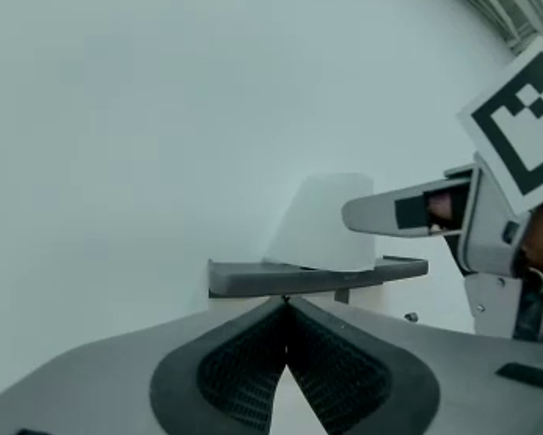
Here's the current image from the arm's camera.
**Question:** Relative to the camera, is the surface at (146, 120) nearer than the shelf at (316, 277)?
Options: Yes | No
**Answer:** No

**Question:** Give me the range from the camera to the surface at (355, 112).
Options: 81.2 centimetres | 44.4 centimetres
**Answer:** 44.4 centimetres

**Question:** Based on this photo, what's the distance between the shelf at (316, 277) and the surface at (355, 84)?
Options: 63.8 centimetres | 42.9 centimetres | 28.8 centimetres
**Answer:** 42.9 centimetres

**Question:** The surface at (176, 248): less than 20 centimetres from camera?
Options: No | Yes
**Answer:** No

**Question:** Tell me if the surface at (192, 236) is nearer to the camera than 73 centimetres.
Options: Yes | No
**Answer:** Yes

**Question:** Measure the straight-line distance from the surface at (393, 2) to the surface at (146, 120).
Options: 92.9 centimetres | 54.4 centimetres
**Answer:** 92.9 centimetres

